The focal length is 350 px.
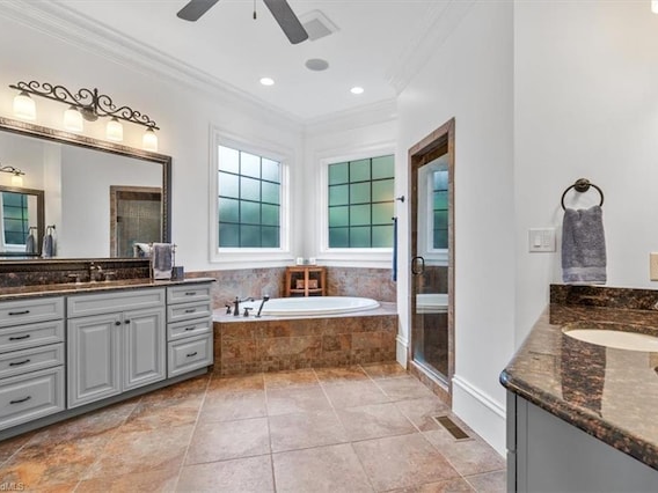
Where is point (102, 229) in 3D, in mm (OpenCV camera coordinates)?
(-1853, -137, 2965)

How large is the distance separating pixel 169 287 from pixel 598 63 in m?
3.11

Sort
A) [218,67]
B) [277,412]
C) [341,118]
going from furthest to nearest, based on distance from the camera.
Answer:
[341,118], [218,67], [277,412]

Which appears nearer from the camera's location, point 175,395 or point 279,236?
point 175,395

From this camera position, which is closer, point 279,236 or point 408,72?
point 408,72

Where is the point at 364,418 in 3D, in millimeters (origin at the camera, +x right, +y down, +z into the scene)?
(238, 1135, 2294)

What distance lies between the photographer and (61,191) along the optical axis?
2.76 m

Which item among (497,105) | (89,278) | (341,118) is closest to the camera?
(497,105)

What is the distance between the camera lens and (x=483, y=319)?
200 cm

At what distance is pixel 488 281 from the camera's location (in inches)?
76.5

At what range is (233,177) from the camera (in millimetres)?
4137

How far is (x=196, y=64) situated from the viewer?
3.33 meters

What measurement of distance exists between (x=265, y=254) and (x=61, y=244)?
81.2 inches

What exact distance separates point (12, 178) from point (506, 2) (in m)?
3.29

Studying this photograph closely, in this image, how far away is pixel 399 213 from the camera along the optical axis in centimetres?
345

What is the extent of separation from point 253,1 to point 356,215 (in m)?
2.58

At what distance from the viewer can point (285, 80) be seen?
358 centimetres

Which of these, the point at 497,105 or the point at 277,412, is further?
the point at 277,412

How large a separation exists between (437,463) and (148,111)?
3546 millimetres

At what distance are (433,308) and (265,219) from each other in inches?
99.3

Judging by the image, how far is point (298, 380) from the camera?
2980 mm

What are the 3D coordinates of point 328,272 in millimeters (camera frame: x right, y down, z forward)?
(3, 341, 4564)

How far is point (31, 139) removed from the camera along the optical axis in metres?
2.61
